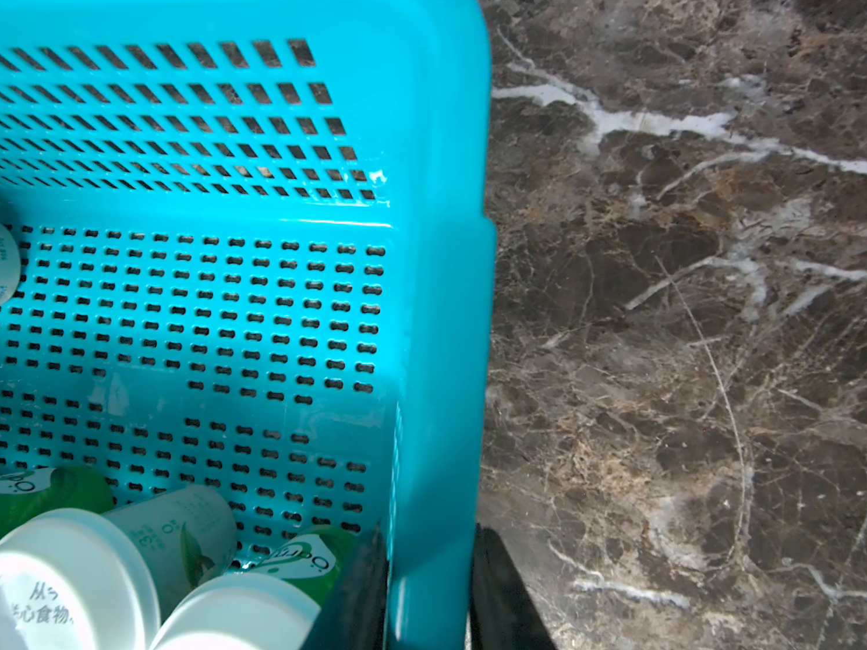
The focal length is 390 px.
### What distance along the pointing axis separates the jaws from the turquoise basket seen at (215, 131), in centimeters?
Approx. 9.5 cm.

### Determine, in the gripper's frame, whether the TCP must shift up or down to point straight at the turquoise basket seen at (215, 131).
You'd move up.

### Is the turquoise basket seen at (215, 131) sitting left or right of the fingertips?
Left, no doubt.

